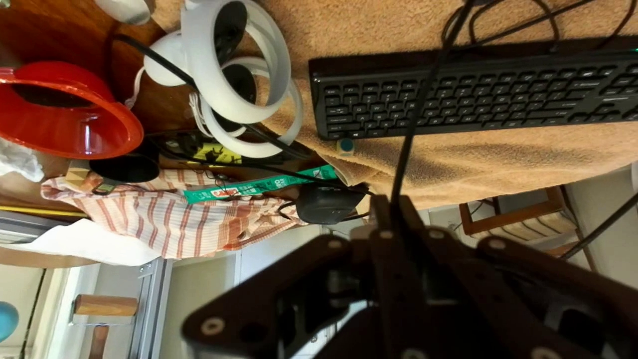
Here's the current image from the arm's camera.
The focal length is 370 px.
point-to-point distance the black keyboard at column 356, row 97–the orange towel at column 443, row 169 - 21.8 cm
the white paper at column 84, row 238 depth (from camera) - 71.9 cm
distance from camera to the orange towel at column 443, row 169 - 52.1 cm
